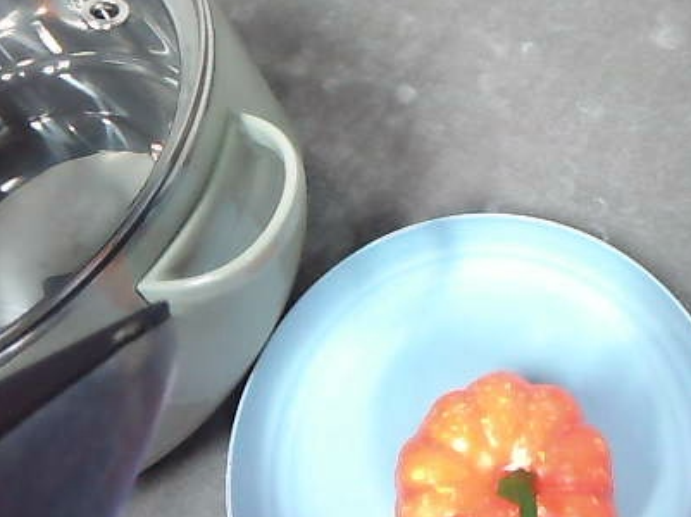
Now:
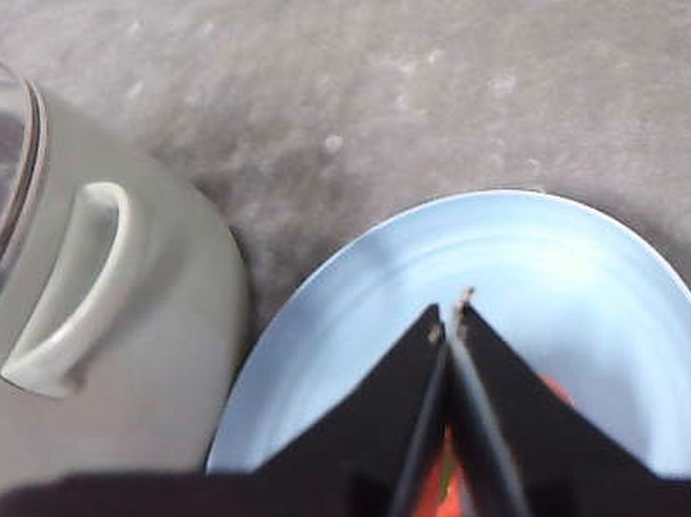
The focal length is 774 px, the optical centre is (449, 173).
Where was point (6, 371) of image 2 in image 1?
[143, 286]
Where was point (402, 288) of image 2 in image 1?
[451, 274]
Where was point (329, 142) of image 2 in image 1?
[402, 90]
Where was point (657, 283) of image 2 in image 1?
out of view
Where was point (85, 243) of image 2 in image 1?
[229, 172]
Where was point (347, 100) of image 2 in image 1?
[428, 53]
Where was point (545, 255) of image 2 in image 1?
[598, 300]
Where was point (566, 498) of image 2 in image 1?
on the gripper
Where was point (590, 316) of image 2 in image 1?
[623, 369]
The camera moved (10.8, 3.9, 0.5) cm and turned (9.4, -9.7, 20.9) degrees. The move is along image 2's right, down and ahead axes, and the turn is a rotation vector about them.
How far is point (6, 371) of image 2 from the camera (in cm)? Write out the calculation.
Match in image 1: (143, 286)
Lens distortion: small
With the camera's turn undone = (143, 286) rotated by (-9.4, 9.7, -20.9) degrees = (355, 490)
Parallax in x = 355 - 6 = 349 px
Pixels from centre = 355 - 449 = -94 px
Depth = (focal length * move right - pixels from centre * move ahead) / parallax = (774 * 10.8 - (-94) * 0.5) / 349 = (8359.2 - (-47)) / 349 = 8406.2 / 349 = 24.1 cm
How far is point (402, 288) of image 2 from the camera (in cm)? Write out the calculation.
Match in image 1: (451, 274)
Lens distortion: small
With the camera's turn undone = (451, 274) rotated by (-9.4, 9.7, -20.9) degrees = (645, 375)
Parallax in x = 645 - 402 = 243 px
Pixels from centre = 645 - 449 = 196 px
Depth = (focal length * move right - pixels from centre * move ahead) / parallax = (774 * 10.8 - 196 * 0.5) / 243 = (8359.2 - 98) / 243 = 8261.2 / 243 = 34.0 cm
